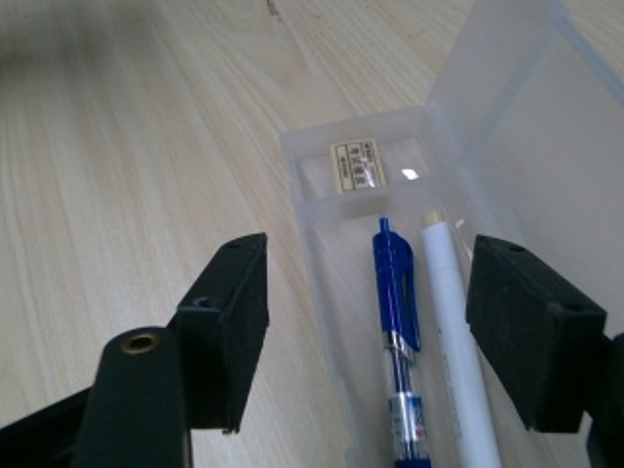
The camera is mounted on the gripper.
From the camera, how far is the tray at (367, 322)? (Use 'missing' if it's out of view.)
17.2 centimeters

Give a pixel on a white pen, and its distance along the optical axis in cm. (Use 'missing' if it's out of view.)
(449, 301), 16.0 centimeters

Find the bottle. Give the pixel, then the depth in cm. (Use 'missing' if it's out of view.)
missing

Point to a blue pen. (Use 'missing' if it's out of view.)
(396, 293)

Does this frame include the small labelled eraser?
yes

